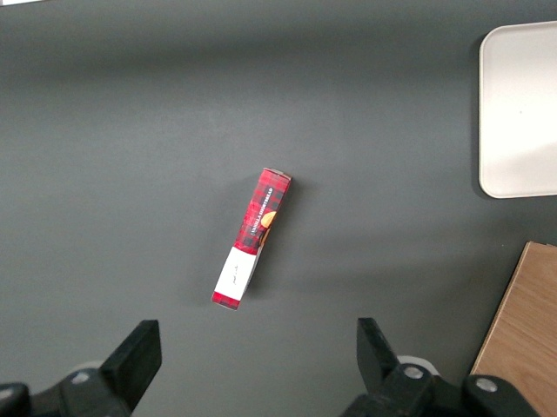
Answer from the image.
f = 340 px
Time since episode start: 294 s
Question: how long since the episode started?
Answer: 294 s

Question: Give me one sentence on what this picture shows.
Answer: A wrist or gripper camera looks down at a grey surface with a small slim carton lying on it, a pale tray and a wooden item at the right edge, and black gripper fingers at the bottom.

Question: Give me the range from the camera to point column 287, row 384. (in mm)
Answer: 596 millimeters

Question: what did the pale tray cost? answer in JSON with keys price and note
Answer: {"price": null, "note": "can't tell the price from a photo"}

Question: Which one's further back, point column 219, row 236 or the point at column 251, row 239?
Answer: point column 219, row 236

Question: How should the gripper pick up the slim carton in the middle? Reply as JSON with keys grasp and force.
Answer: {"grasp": "close the fingers across its narrow sides, near the middle of its length", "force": "light, so the carton isn't crushed"}

